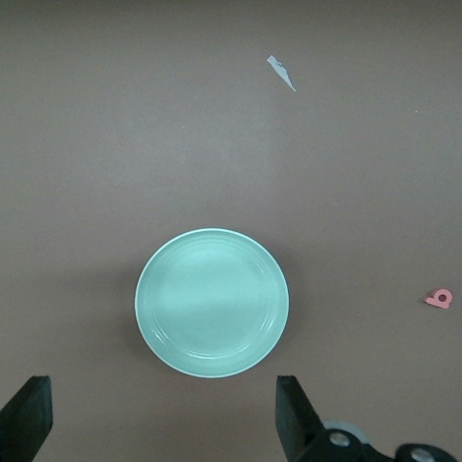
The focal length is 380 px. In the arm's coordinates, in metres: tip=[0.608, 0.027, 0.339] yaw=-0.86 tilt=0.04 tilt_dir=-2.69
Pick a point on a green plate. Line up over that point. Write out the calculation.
Green plate: pixel (212, 290)
Going straight down, the gripper lands at: (184, 254)
Gap right in the image ≈ 0.036 m
Gap up in the image ≈ -0.050 m
Image right, in the arm's axes = (cos(yaw), sin(yaw)) = (cos(-0.86), sin(-0.86)) = (0.652, -0.758)
Image up, in the arm's axes = (-sin(yaw), cos(yaw)) = (0.758, 0.652)
Move = gap right × image right + gap up × image up = 0.036 × (0.652, -0.758) + (-0.050) × (0.758, 0.652) = (-0.014, -0.060) m
New position = tip + move = (0.608, 0.027) + (-0.014, -0.060) = (0.594, -0.033) m
Distance to move = √((-0.014)² + (-0.060)²) = 0.062 m
Lined up before the move (within 0.02 m)? 0.062 ≥ 0.02, so no
